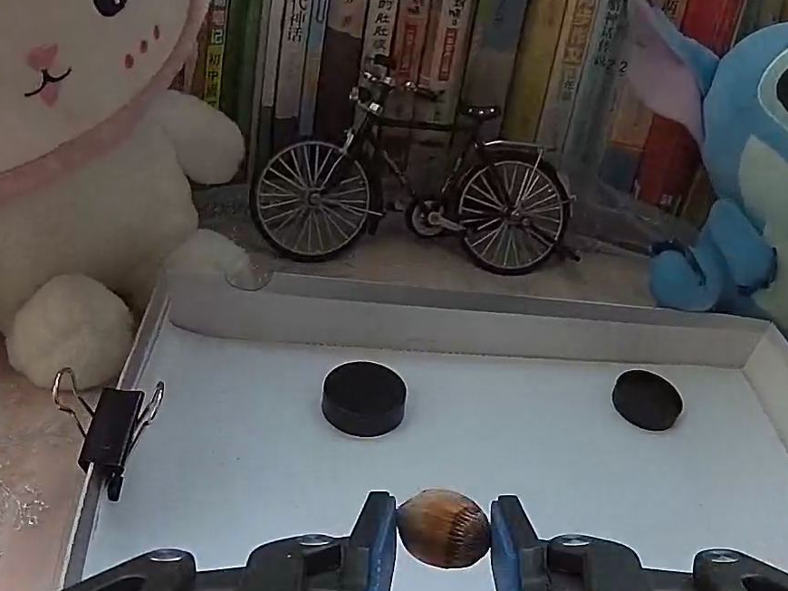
[request] Suppose someone rolled the binder clip @ (x=111, y=427) directly at the black disc @ (x=362, y=399). Would it head toward the right or left of the photo?
[reply] Right
[request] Looking from the camera, should the label 'the black disc @ (x=362, y=399) is on the right of the binder clip @ (x=111, y=427)' be rejected?
[reply] No
